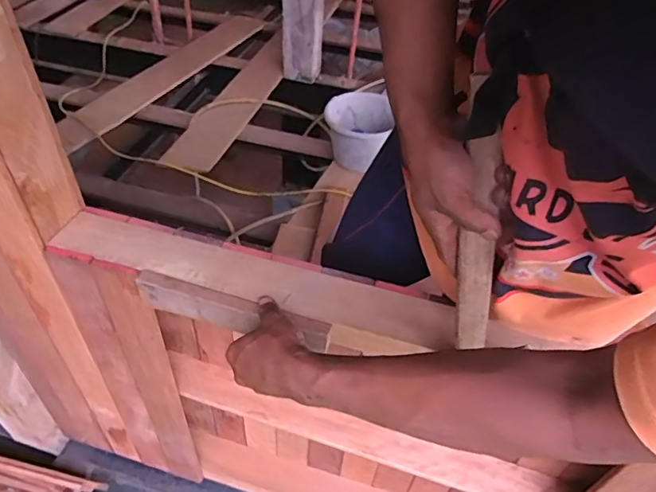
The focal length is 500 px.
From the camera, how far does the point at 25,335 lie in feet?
2.59

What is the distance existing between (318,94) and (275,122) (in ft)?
0.82

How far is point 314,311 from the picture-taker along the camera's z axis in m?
0.58

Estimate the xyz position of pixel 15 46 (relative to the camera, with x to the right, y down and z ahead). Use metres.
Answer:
(-0.321, -0.205, 0.515)

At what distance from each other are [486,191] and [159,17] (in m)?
2.63

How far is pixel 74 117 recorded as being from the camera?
76.51 inches

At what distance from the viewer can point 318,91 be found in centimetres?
230.2

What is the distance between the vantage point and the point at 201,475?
1.01m

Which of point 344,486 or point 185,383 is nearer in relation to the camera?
point 185,383

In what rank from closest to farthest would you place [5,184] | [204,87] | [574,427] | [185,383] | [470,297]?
[574,427] → [470,297] → [5,184] → [185,383] → [204,87]

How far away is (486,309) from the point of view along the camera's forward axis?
1.631ft

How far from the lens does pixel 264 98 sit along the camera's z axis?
2.16 meters

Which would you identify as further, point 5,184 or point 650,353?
point 5,184

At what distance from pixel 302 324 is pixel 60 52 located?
8.319 ft

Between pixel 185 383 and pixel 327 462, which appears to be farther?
pixel 327 462

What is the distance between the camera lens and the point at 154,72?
222.0 centimetres

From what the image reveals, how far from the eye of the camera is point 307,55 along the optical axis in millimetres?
2178

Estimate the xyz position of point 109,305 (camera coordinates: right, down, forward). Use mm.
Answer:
(-287, 78, 659)

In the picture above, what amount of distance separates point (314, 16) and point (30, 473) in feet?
6.02

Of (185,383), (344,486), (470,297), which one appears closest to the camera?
(470,297)

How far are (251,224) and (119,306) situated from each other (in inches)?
37.27

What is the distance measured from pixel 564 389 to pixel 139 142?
1936mm

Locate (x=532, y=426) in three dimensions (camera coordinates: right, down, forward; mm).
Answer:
(133, 118, 331)
